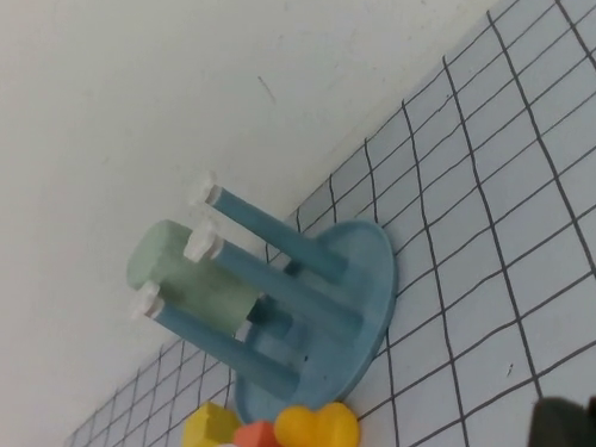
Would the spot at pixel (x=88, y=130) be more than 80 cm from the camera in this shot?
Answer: No
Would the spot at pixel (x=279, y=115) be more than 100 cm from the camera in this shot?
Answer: No
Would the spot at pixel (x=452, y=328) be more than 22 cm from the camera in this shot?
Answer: Yes
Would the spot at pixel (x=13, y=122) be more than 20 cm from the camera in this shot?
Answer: Yes
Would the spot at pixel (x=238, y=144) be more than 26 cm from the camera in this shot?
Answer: Yes
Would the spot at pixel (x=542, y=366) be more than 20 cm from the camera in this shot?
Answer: Yes
